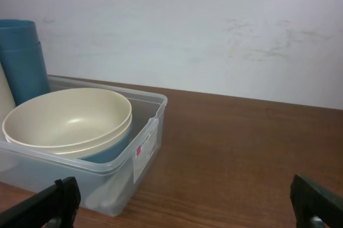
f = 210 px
> Find the left/right offset of the bowl near (67, 119) relative to the tips of the gripper. Give it in mm.
Left by 206 millimetres
> How far does the hand have to reach forward to get level with the bowl near (67, 119) (mm)?
262 millimetres
